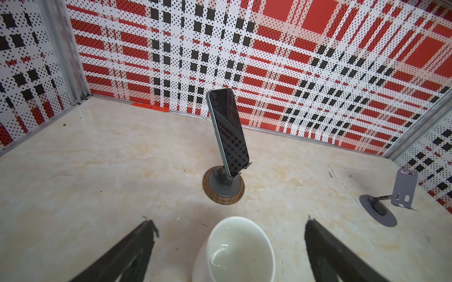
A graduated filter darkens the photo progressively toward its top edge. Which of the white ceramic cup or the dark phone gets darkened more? the dark phone
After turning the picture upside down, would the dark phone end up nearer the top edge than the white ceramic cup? no
